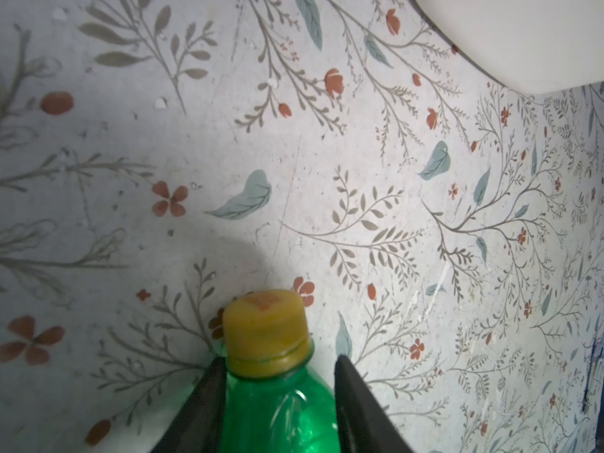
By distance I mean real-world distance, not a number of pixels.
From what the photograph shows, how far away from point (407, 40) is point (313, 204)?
105 millimetres

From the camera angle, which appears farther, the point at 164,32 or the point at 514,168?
the point at 514,168

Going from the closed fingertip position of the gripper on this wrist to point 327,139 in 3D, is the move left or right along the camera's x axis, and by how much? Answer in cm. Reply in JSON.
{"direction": "right", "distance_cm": 2.1}

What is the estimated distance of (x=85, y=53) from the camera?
69 millimetres

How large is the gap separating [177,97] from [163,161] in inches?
0.83

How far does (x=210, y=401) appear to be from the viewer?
71mm

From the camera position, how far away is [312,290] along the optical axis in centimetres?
12.3

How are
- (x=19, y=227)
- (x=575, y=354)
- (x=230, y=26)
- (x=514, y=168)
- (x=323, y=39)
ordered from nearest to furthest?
(x=19, y=227) < (x=230, y=26) < (x=323, y=39) < (x=514, y=168) < (x=575, y=354)

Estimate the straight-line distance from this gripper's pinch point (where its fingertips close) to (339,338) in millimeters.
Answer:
51

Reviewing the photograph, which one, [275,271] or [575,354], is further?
[575,354]

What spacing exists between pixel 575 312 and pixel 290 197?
451mm

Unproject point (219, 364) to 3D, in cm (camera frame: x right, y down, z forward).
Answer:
(-2.9, 4.5, 8.6)

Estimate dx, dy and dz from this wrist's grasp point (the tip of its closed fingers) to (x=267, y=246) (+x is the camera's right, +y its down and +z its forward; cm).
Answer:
(-0.6, -4.3, 1.4)

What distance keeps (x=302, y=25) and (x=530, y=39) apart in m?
0.130

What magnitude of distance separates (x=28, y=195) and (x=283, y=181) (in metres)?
0.082

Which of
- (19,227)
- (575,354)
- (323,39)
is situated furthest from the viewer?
(575,354)

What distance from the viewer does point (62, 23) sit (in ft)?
0.216

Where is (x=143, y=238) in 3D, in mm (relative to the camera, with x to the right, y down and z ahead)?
(-54, 4, 81)

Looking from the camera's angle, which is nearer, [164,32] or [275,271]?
[164,32]

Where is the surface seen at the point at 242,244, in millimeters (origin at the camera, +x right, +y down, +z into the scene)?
(-25, 7, 101)

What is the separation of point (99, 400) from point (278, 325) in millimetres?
63

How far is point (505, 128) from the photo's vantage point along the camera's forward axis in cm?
21.8

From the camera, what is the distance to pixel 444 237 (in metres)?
0.183

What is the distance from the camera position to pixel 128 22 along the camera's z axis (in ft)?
0.244

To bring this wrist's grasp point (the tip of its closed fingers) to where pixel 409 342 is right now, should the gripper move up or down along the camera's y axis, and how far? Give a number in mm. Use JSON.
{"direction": "down", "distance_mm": 19}

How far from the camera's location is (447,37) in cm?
16.7

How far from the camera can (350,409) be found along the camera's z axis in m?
0.075
